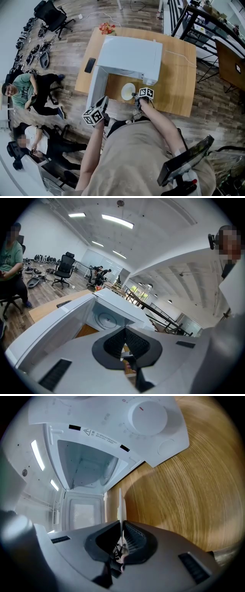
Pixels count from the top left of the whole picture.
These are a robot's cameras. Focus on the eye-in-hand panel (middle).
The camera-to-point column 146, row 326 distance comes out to 31 centimetres.
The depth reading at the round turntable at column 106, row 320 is 46 centimetres.
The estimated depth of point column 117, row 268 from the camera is 463 centimetres.
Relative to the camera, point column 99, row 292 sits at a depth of 34 centimetres.
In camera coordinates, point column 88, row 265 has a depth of 413 centimetres.
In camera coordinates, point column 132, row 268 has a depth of 473 centimetres.
